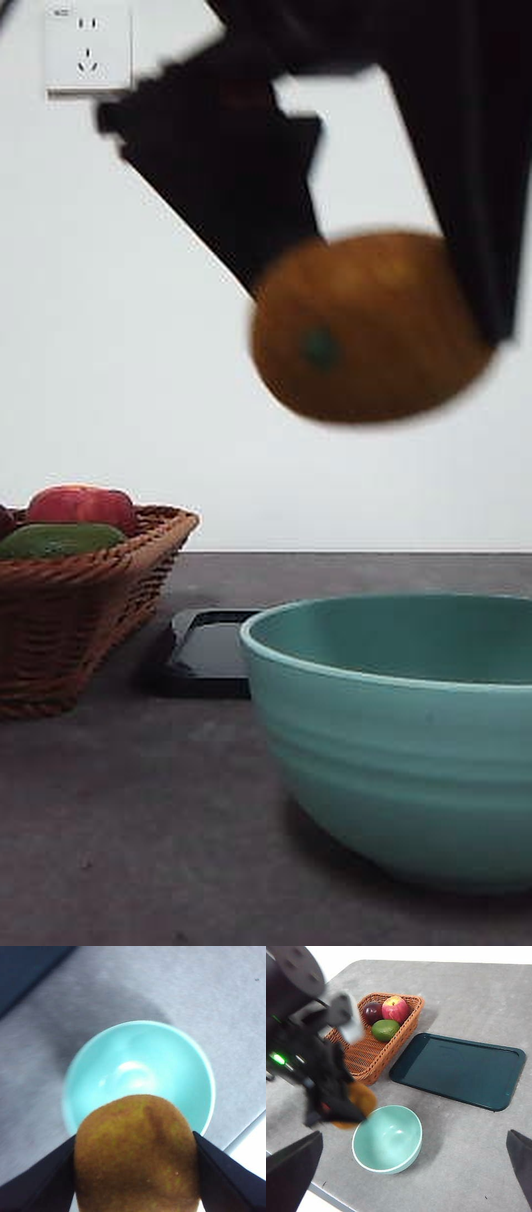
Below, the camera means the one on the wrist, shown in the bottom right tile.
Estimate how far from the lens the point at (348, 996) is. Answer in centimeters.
It's 29.1cm away.
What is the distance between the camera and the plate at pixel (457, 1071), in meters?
About 0.528m from the camera.
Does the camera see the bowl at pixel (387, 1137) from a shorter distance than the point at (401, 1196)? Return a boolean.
False
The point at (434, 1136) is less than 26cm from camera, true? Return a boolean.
False
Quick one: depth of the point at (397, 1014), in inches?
Roughly 24.4in.
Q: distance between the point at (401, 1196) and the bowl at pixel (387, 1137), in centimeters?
About 10.5cm apart.
